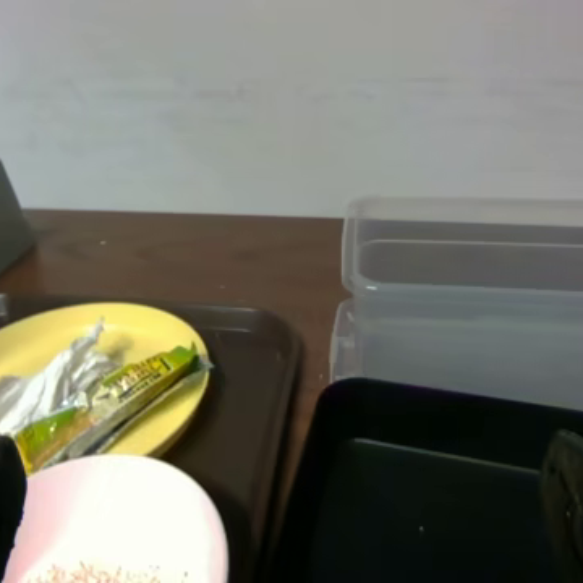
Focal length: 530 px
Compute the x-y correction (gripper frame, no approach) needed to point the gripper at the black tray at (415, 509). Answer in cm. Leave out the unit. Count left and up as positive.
[-7.5, -14.9]
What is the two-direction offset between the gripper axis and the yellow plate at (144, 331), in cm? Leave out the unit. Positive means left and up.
[10.0, -12.7]
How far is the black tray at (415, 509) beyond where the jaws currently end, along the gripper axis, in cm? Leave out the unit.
13.2
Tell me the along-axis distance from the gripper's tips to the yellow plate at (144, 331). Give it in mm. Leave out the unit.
284
